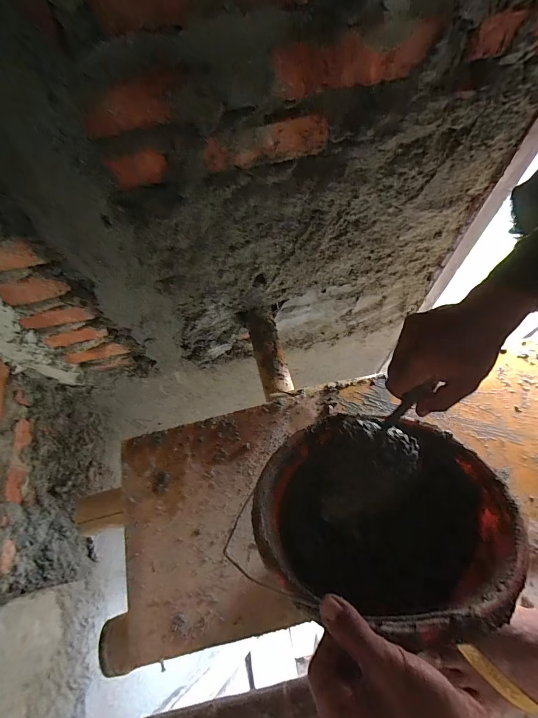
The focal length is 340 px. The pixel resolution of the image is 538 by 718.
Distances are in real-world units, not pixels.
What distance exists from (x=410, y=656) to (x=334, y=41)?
521 mm

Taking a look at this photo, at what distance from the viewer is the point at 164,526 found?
1.629 ft

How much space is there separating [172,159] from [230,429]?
386mm

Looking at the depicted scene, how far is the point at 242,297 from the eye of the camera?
0.65 meters

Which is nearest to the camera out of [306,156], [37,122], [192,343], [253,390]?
[37,122]

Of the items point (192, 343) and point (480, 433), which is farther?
point (192, 343)

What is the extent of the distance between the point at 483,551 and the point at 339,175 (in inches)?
18.97

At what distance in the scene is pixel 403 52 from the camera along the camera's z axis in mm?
355

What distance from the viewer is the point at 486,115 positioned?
1.447 ft

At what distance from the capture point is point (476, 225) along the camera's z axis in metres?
0.63

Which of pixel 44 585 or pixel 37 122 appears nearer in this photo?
pixel 37 122

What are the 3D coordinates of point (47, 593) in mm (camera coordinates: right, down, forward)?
(-385, 407, 588)

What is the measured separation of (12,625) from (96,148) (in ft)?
2.16

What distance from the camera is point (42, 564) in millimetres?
631

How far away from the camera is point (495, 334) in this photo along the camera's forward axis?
306mm

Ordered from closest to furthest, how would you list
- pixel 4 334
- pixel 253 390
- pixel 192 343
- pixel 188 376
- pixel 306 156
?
pixel 306 156 < pixel 4 334 < pixel 192 343 < pixel 188 376 < pixel 253 390

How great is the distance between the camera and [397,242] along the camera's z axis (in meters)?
0.61

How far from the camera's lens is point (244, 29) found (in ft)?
1.00

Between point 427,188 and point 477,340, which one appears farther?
point 427,188

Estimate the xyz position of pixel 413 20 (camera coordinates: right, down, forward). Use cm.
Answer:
(14.2, -33.2, 33.2)

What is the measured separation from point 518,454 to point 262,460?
0.39m

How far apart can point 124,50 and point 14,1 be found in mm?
79

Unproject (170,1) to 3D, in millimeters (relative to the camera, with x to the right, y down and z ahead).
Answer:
(-81, -295, 279)
